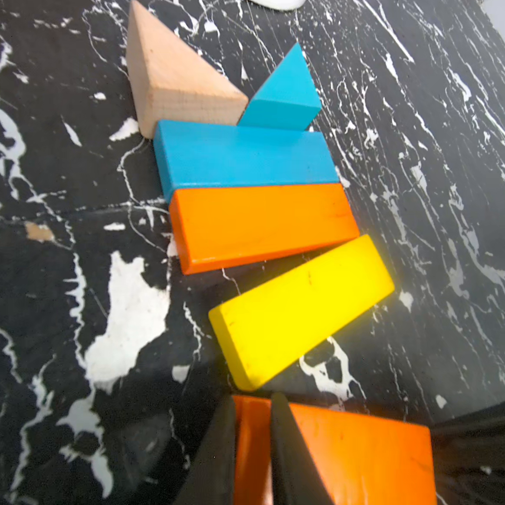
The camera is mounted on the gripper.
sideways and vertical correction to aim the gripper at the blue triangle at (x=285, y=104)? I need it in meters. A rough figure will do. Just the number. Count left and up as positive.

[-0.01, 0.08]

how much to nudge the hand left or right for the blue bar at (x=207, y=156)
I need it in meters. A rough figure will do. Just the number. Use signs: + is left.

0.02

To grab the wood triangle at (x=178, y=87), do I steer left or right?

left

Along the viewing direction, how far away is the wood triangle at (x=178, y=87)? I need it in meters. A rough figure will do. Just the number.

0.11

Across and up/down, how far is the orange bar at (x=242, y=225) from where the TCP is pointing? I need it in meters. A rough figure will do. Just the number. Use signs: + is left and up.

[0.01, 0.04]

Relative to the claw's center line in the wrist camera, how far up or down is the blue bar at (x=207, y=156)? I need it in meters. A rough figure will do. Just the number. Count up as positive.

0.06

At what distance from the camera does the orange bar at (x=242, y=225) appear? I need it in meters. A rough figure will do. Just the number.

0.12

